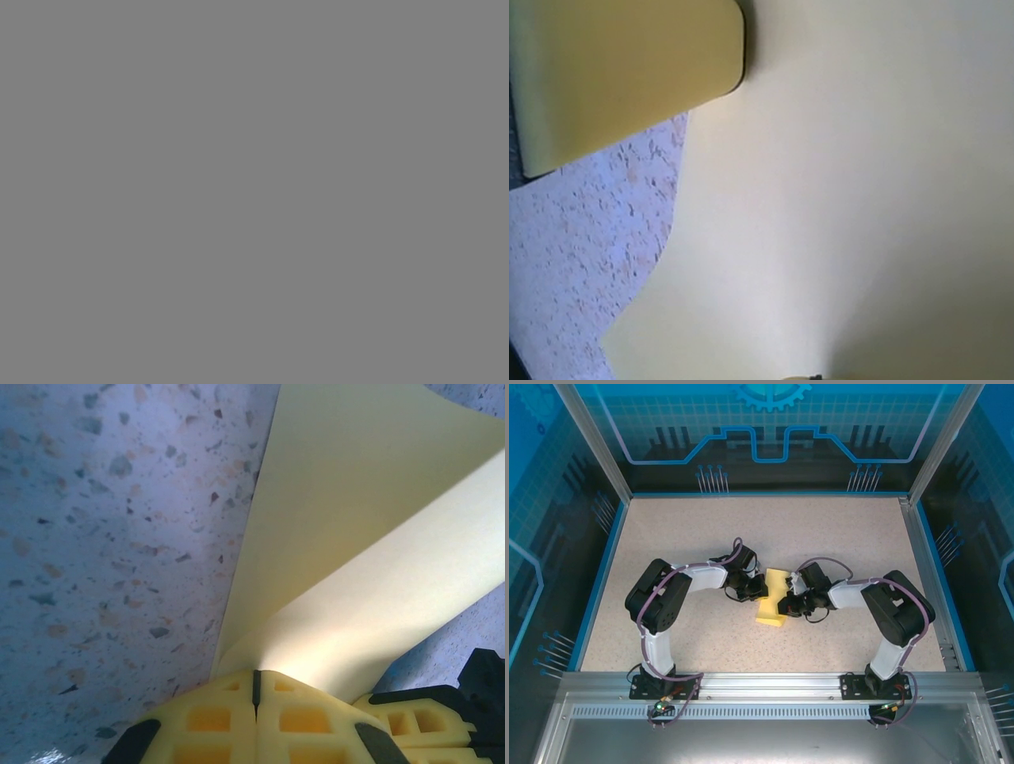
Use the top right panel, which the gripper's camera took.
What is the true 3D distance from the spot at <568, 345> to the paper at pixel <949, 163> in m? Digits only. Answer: 0.231
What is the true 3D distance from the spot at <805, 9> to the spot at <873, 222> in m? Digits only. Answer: 0.035
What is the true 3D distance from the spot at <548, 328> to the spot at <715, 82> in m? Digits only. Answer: 0.233
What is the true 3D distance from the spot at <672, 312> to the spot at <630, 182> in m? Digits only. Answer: 0.038
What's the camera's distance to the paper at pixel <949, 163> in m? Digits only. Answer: 0.064
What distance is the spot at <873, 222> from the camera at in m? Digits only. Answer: 0.076
